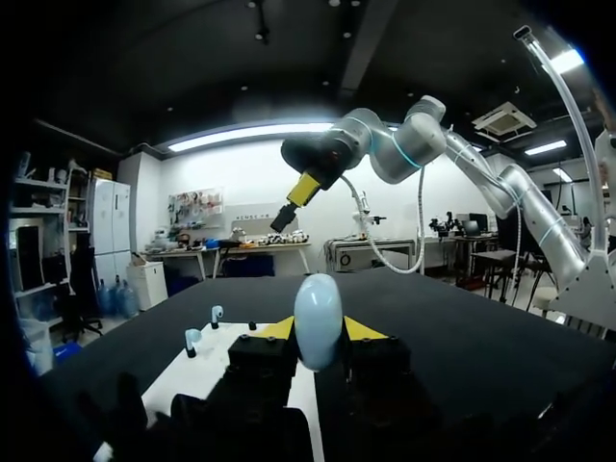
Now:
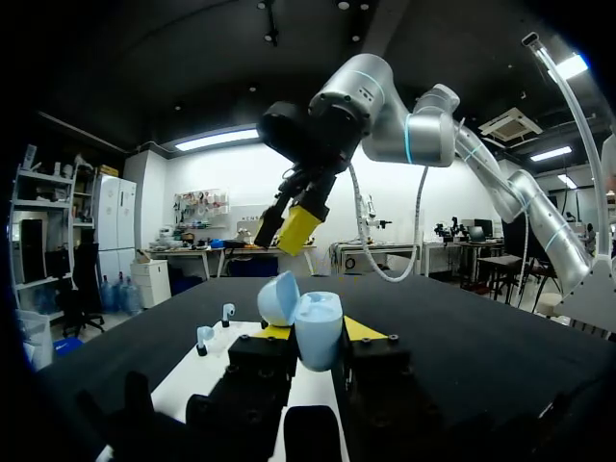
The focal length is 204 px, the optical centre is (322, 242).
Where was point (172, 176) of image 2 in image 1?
[166, 177]
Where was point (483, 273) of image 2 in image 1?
[479, 268]
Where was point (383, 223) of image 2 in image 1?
[377, 219]
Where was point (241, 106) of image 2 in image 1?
[232, 105]
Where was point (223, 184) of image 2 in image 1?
[217, 184]
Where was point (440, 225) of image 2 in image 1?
[435, 220]
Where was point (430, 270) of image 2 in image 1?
[426, 266]
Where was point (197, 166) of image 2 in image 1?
[191, 167]
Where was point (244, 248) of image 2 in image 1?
[239, 248]
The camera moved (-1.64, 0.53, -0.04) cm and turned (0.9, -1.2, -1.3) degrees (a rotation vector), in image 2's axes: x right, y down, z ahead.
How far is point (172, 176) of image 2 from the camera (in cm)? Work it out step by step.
Match in image 1: (166, 177)
Lens distortion: too large to triangulate
Depth ≈ 293.8 cm
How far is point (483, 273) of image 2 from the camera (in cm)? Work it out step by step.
Match in image 1: (479, 268)
Lens distortion: too large to triangulate
Depth ≈ 264.7 cm
